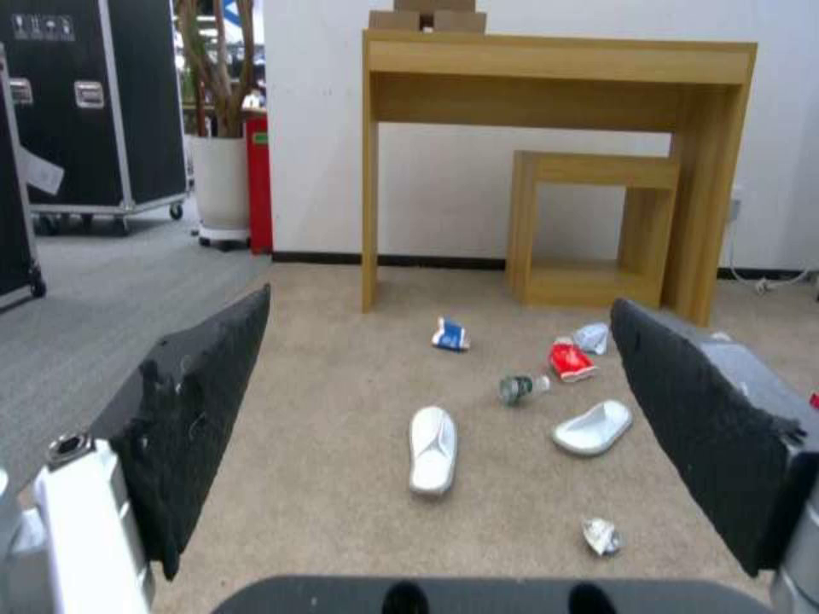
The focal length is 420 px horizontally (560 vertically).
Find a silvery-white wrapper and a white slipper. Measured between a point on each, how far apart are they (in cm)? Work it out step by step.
Silvery-white wrapper: at (604, 538), depth: about 72.0 cm
White slipper: at (433, 436), depth: about 93.2 cm
Offset in the image plane: about 29.9 cm
Depth offset = 93.2 - 72.0 = 21.2 cm
Straight-line distance = sqrt(offset in the image plane^2 + depth offset^2) = sqrt(29.9^2 + 21.2^2) = 36.7 cm
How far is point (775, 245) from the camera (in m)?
2.166
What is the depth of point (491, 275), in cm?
211.6
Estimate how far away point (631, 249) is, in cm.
193.7
